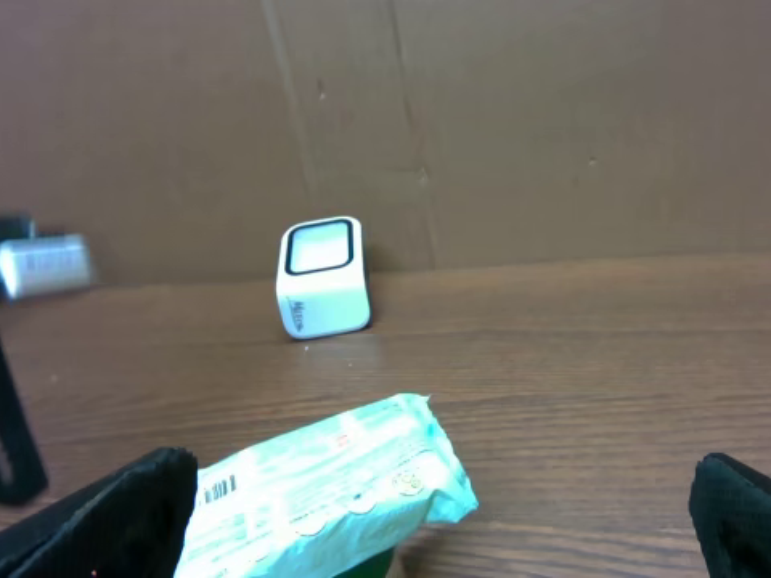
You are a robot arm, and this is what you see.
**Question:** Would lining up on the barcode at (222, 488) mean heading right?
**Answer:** No

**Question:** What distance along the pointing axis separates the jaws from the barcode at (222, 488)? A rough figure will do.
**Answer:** Approximately 9 cm.

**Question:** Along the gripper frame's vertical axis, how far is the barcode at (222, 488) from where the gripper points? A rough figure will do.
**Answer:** 9 cm down.

